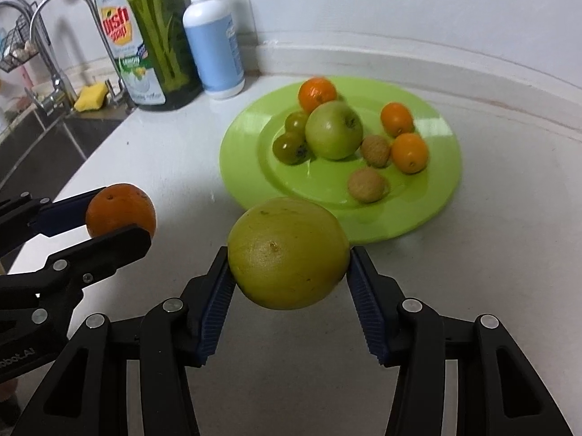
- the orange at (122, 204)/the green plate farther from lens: the green plate
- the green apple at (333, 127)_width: 48 millimeters
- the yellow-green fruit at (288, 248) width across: 46 millimeters
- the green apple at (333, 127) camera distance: 218 millimeters
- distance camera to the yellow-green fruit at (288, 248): 95 millimeters
